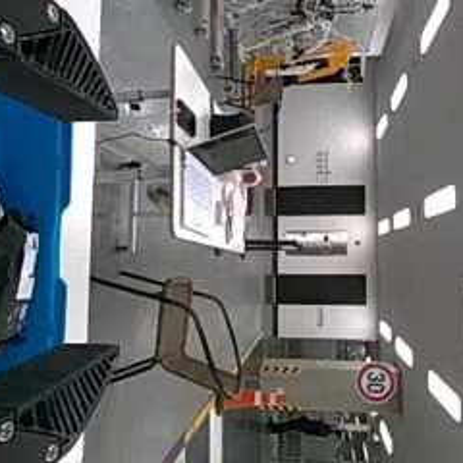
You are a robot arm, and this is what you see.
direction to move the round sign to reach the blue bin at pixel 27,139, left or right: left
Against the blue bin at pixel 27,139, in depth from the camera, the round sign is farther.
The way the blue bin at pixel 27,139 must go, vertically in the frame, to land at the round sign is down.
